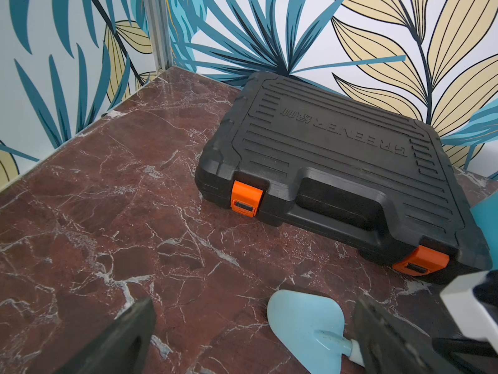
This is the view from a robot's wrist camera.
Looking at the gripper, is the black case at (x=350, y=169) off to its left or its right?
Right
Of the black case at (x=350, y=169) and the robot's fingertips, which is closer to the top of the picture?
The black case at (x=350, y=169)
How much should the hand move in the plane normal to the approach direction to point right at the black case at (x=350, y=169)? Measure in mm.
131mm to the right; 20mm down
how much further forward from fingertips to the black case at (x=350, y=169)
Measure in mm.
198mm
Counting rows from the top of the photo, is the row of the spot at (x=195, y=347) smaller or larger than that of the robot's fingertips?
Larger
